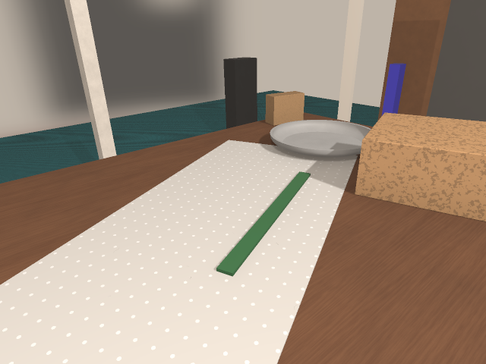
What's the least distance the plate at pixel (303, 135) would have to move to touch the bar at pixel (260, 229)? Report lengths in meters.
0.045
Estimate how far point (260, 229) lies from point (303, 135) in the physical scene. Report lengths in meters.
0.305
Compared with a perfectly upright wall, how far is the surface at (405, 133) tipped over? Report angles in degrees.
90
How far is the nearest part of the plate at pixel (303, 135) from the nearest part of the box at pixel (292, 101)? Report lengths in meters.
0.058
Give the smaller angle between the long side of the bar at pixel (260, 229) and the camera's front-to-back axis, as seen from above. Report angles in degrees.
27
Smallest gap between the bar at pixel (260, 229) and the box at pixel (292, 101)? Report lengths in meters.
0.240
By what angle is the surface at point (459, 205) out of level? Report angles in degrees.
90
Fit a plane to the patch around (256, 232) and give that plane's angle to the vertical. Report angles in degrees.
90
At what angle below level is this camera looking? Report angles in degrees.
25
